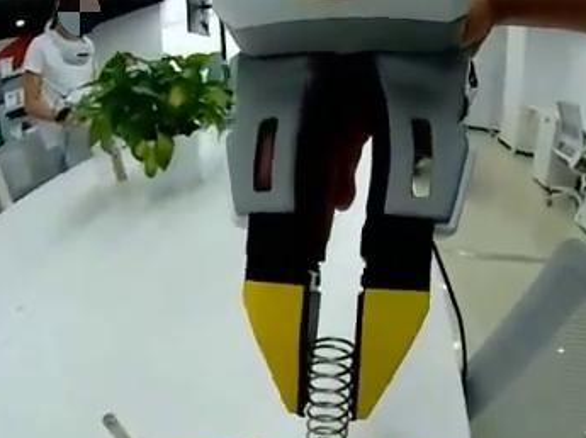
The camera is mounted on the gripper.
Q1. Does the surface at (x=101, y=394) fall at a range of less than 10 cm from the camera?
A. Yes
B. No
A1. B

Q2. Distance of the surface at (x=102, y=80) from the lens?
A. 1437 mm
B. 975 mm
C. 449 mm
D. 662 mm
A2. D

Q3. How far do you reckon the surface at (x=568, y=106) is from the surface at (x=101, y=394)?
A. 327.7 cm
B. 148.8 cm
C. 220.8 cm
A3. A

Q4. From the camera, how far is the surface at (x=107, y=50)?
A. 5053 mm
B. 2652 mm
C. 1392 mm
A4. A

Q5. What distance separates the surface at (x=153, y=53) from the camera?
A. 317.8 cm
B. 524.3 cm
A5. B

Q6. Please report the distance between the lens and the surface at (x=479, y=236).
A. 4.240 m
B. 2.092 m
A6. B

